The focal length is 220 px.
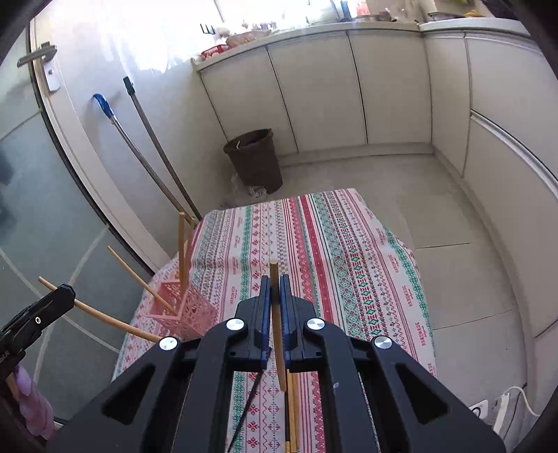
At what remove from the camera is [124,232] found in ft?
1.527

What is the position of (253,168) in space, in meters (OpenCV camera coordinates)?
(-0.108, -0.299, 1.008)

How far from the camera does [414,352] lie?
22.7 centimetres

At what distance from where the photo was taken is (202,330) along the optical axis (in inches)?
13.05

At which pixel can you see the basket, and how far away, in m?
(185, 310), 0.296 m

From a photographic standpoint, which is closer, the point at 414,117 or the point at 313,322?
the point at 313,322

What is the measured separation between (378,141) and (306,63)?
1.883ft

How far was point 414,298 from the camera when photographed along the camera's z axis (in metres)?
0.288

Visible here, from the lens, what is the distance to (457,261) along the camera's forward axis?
20.95 inches

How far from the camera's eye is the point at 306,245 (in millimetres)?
434

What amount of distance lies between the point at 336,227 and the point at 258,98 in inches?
35.94

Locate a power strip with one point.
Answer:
(502, 408)

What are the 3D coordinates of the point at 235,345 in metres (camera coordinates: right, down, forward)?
(-0.014, 0.042, 0.069)

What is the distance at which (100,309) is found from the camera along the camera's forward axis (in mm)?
360

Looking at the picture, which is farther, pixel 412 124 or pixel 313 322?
pixel 412 124

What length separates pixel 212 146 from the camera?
1072 mm

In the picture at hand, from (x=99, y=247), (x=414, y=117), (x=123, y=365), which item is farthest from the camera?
(x=414, y=117)

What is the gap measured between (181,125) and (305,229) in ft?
2.569

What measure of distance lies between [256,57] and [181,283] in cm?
108.6
